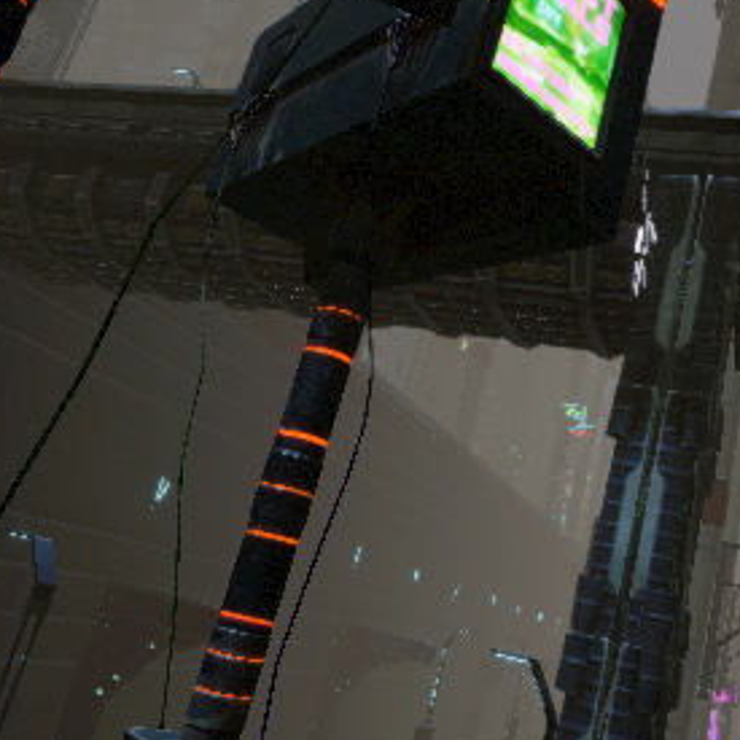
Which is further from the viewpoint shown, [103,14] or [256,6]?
[103,14]

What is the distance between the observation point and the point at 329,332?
4603mm

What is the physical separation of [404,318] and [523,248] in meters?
9.18

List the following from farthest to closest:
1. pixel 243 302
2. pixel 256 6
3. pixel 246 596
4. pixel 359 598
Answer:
pixel 256 6, pixel 359 598, pixel 243 302, pixel 246 596

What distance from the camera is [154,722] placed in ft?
77.2

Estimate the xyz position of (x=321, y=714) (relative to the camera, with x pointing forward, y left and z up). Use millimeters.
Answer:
(30494, 1440, -11897)

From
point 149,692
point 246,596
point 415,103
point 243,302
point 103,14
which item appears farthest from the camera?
point 103,14

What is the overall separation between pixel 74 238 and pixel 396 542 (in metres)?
23.0

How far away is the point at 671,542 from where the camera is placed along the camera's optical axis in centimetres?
941

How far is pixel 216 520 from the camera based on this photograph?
24607 mm

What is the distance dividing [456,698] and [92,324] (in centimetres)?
3249

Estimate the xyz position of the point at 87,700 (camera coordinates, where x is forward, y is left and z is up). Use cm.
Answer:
(2039, 599, -730)

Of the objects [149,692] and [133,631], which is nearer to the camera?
[133,631]

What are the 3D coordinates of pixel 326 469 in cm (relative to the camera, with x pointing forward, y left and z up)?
(2909, 120, -329)

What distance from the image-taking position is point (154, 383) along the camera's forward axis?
21427mm

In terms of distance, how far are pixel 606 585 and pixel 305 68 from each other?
6.84 metres

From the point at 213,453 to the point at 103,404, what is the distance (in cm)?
424

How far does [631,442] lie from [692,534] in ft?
6.10

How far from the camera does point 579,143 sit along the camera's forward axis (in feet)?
13.1

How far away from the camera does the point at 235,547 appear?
1006 inches

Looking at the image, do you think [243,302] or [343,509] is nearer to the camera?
[243,302]

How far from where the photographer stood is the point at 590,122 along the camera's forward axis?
161 inches

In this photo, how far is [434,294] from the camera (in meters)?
12.6
